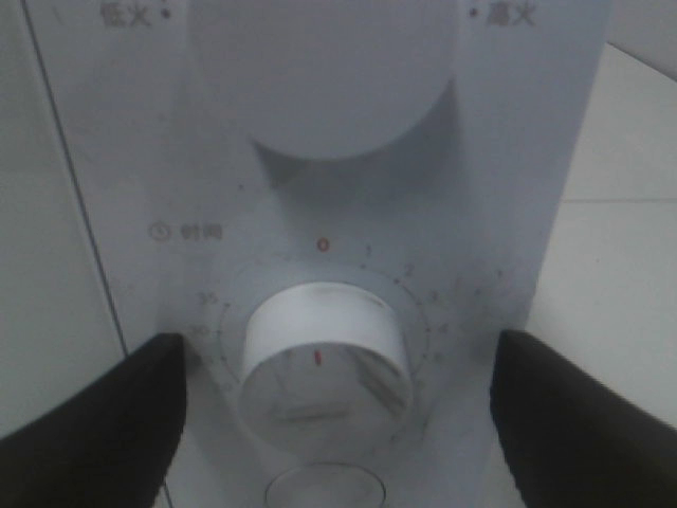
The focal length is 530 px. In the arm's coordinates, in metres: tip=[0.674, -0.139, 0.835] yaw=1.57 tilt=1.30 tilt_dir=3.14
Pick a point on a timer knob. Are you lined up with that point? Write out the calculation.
Timer knob: pixel (323, 355)
Where the gripper would land if lowered vertically: (339, 371)
Gap right in the image ≈ -0.004 m
Gap up in the image ≈ -0.009 m, ignoring height (the point only appears above the landing spot because of the viewpoint)
Image right, in the arm's axes = (cos(yaw), sin(yaw)) = (cos(1.57), sin(1.57)) = (0.001, 1.000)
Image up, in the arm's axes = (-sin(yaw), cos(yaw)) = (-1.000, 0.001)
Move = gap right * image right + gap up * image up = -0.004 * (0.001, 1.000) + (-0.009) * (-1.000, 0.001) = (0.009, -0.004) m
New position = tip + move = (0.674, -0.139) + (0.009, -0.004) = (0.683, -0.143) m
Distance to move = sqrt(0.009^2 + (-0.004)^2) = 0.010 m
Lined up (within 0.02 m)? 0.010 < 0.02, so yes
